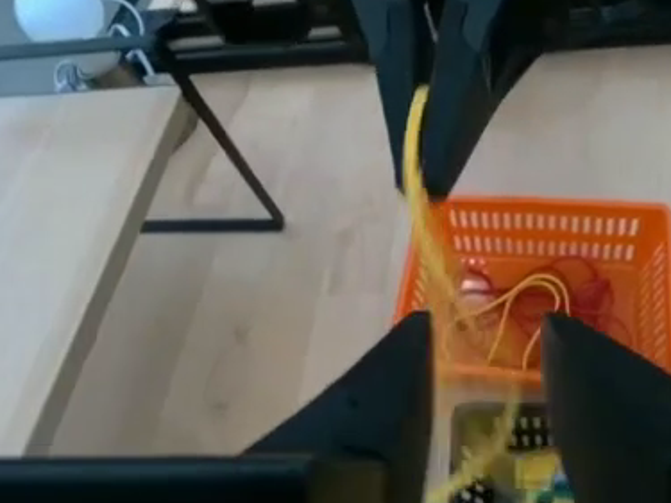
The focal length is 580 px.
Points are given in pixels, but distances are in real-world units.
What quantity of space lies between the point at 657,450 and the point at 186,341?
0.404 meters

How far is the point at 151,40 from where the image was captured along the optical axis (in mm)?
320

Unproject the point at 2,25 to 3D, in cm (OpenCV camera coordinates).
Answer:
(-129.6, -89.5, 248.3)

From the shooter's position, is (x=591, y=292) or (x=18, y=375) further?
(x=591, y=292)

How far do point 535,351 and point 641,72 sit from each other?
256mm

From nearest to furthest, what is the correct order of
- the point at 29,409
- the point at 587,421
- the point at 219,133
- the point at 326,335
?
1. the point at 587,421
2. the point at 29,409
3. the point at 219,133
4. the point at 326,335

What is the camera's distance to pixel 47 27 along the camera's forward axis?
0.456 m

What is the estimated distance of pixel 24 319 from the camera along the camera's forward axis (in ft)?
0.944

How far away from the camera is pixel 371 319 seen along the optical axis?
0.397 m

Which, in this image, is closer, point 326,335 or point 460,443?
point 460,443

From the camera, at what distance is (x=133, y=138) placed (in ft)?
1.089

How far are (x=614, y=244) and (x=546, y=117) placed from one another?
14.0 cm

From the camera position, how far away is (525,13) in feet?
0.527

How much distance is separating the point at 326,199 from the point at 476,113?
0.317 m

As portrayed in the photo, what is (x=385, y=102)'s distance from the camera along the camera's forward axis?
0.487ft

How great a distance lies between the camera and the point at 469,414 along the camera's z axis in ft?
0.956

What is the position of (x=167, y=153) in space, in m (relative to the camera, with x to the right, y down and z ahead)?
(-0.089, -0.054, 0.331)

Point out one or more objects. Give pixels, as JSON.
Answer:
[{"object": "thin yellow rubber band", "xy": [430, 262]}]
